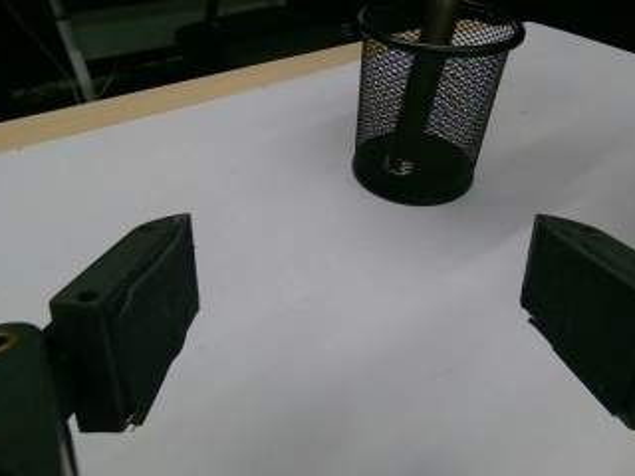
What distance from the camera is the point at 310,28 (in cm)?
111.0

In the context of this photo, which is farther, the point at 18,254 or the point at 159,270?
the point at 18,254

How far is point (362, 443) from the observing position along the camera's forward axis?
0.17 m

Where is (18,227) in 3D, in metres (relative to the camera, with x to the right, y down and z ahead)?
(-0.174, -0.006, 0.255)

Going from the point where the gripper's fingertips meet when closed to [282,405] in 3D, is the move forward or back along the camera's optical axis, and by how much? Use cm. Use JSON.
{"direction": "forward", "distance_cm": 6.3}

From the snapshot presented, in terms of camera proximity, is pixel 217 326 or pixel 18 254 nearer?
pixel 217 326

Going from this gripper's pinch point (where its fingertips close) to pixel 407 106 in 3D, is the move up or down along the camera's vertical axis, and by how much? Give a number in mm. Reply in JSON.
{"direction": "up", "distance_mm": 79}

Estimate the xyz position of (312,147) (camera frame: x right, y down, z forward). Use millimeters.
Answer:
(-4, -67, 321)

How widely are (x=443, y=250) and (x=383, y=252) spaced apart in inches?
1.34

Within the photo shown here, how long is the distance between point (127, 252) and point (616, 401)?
92mm

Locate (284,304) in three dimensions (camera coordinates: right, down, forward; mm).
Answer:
(-16, 33, 214)

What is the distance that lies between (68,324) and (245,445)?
0.12 meters

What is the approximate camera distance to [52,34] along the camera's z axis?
1.51m

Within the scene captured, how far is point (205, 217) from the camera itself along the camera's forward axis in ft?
0.86

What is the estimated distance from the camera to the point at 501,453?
0.16 meters

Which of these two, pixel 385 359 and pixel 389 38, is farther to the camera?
pixel 389 38

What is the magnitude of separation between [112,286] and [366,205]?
0.21m

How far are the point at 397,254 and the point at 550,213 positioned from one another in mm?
108

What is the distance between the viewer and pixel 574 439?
0.540 ft

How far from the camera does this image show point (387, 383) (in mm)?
183

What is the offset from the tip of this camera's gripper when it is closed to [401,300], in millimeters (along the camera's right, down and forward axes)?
(29, 24, 102)

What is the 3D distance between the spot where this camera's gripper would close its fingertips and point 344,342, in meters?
0.09

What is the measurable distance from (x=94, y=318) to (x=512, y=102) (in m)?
0.40

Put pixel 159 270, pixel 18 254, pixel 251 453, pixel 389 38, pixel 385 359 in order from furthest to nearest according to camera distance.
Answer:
pixel 18 254
pixel 389 38
pixel 385 359
pixel 251 453
pixel 159 270

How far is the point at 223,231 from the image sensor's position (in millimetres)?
253

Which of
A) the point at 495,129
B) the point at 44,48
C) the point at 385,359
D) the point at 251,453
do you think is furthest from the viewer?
the point at 44,48

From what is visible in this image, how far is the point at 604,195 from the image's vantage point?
0.916ft
